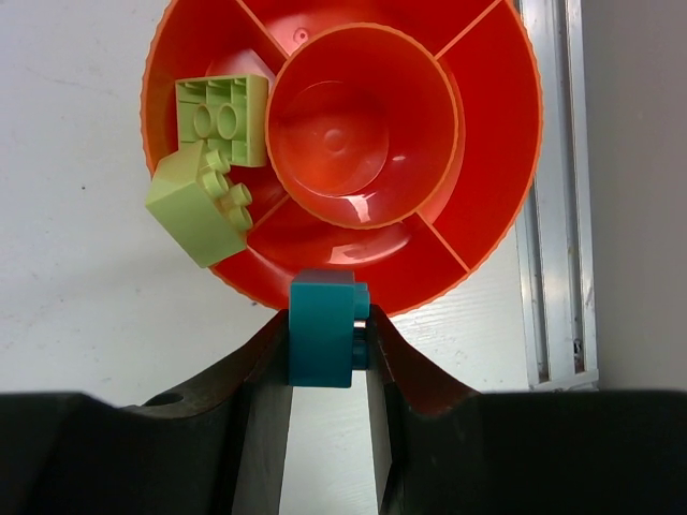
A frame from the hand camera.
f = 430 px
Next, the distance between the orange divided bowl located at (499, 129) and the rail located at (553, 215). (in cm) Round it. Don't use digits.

Fourteen centimetres.

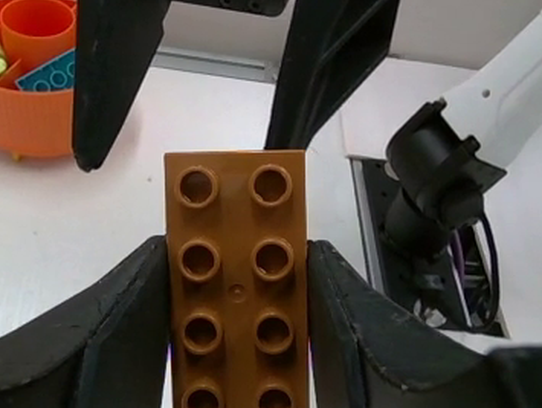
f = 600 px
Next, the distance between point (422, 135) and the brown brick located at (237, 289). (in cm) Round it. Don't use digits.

Thirty-eight centimetres.

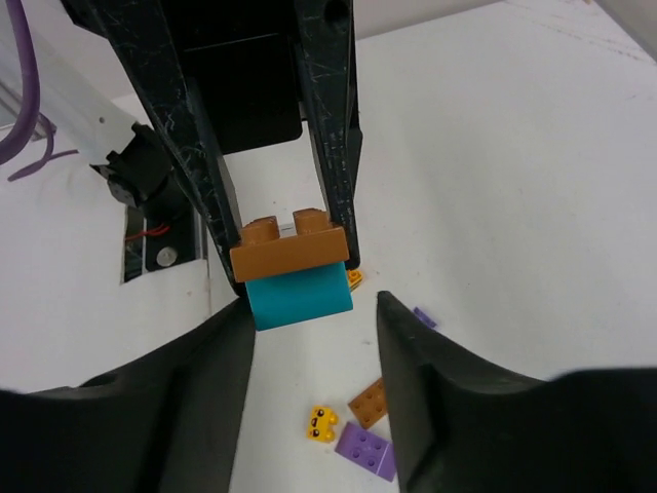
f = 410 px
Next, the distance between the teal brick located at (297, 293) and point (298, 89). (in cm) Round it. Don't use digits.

Nine centimetres.

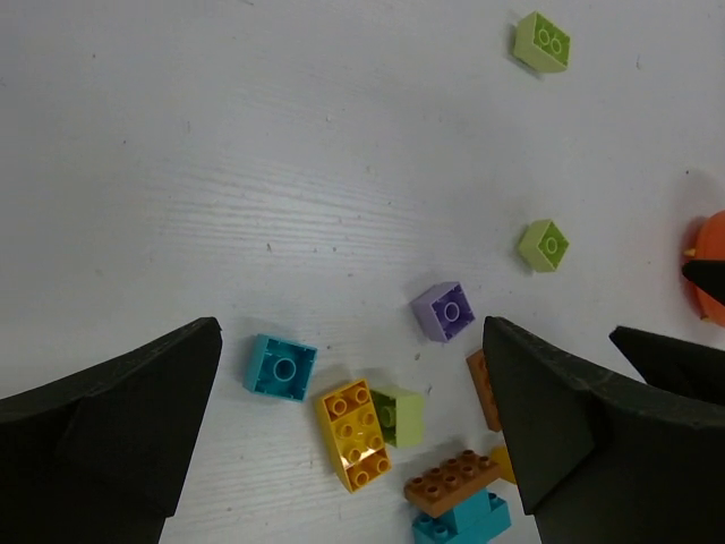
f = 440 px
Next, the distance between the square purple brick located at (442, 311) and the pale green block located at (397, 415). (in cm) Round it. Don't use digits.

Eight centimetres.

